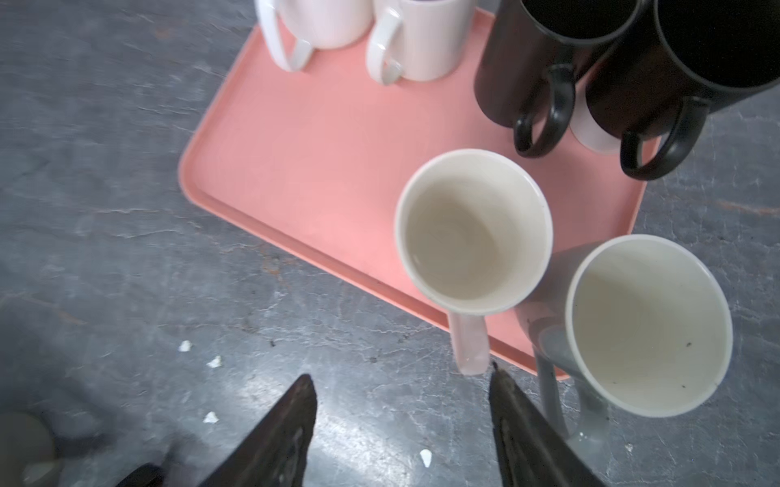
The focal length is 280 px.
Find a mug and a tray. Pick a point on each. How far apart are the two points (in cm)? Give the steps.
Mug: pixel (469, 183), depth ≈ 16.6 cm
Tray: pixel (307, 147), depth ≈ 25.7 cm
Difference in the image plane ≈ 13.7 cm
Depth difference = 25.7 − 16.6 = 9.1 cm
Total distance = √(difference in the image plane² + depth difference²) = √(13.7² + 9.1²) = 16.4 cm
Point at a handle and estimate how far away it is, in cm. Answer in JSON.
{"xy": [694, 107], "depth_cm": 16.2}
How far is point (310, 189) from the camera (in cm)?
25.1
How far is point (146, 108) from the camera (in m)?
0.27
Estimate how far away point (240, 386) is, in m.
0.23
